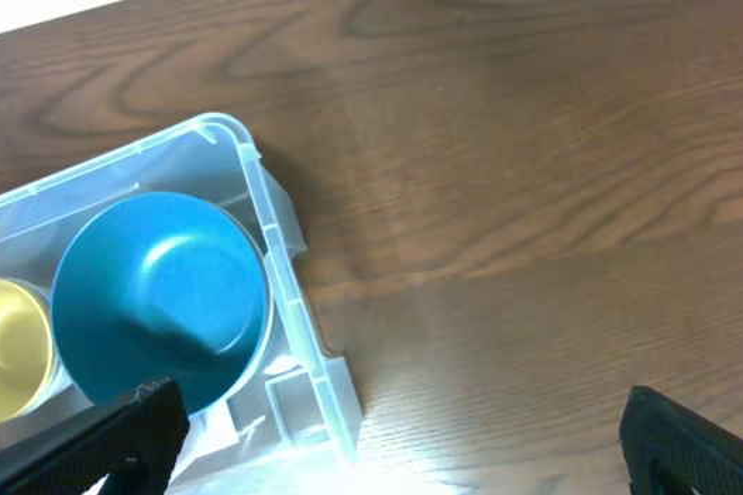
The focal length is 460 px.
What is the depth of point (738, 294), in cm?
38.6
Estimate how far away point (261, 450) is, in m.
0.413
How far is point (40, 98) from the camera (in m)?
0.464
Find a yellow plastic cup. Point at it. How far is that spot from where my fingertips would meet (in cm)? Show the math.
Where the fingertips would meet: at (395, 420), depth ~ 9.5 cm
Yellow plastic cup: at (7, 373), depth ~ 39.1 cm
Forward = object depth - fingertip depth = 39.1 - 9.5 = 29.6 cm
Right of the fingertips ~ -33.5 cm
Down from the fingertips ~ 7.0 cm
Distance = sqrt(forward**2 + right**2 + down**2) = sqrt(29.6**2 + (-33.5)**2 + 7.0**2) = 45.2 cm
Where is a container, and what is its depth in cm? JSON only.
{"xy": [295, 406], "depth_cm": 41.1}
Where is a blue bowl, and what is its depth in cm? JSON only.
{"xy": [161, 301], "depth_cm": 39.6}
